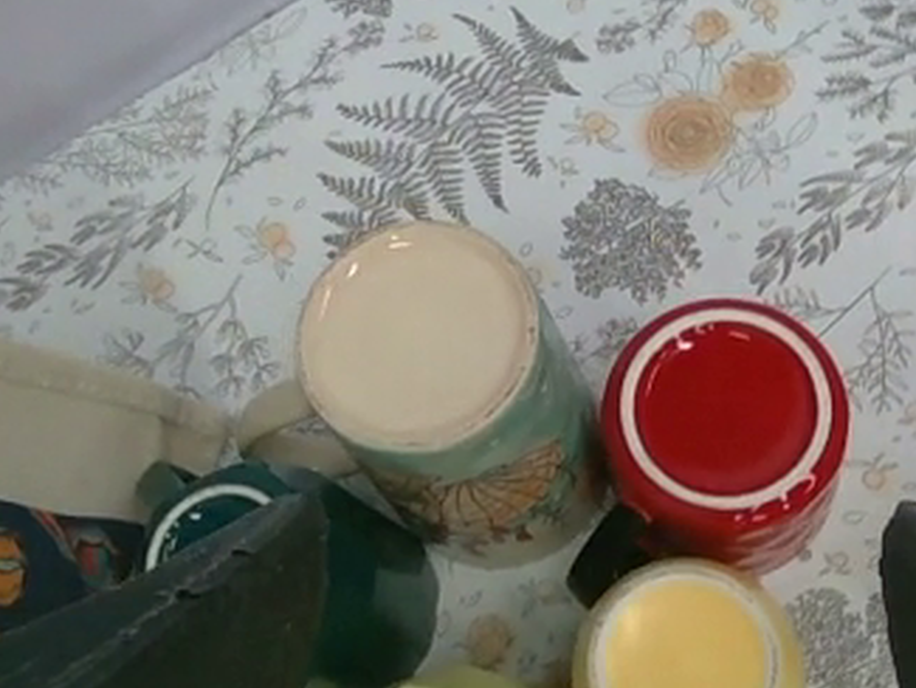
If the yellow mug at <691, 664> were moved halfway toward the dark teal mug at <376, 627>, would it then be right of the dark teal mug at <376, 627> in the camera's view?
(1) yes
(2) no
1
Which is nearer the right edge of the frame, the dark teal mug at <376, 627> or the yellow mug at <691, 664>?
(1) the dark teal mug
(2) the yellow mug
2
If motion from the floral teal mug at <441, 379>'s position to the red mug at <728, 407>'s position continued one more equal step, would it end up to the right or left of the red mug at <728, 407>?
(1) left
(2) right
2
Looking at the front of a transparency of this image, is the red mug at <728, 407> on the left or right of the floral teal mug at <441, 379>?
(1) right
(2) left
1
